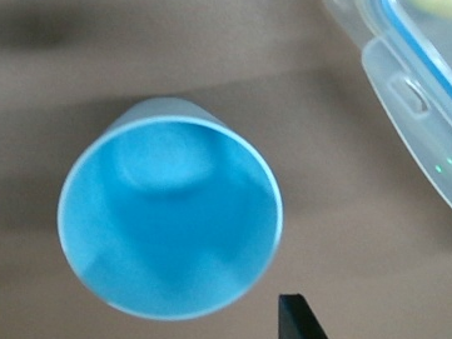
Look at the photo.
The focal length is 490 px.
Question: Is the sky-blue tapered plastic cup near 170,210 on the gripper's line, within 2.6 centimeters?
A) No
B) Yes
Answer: B

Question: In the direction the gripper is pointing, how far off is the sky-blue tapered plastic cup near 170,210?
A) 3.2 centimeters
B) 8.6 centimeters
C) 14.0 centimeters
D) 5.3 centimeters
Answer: B

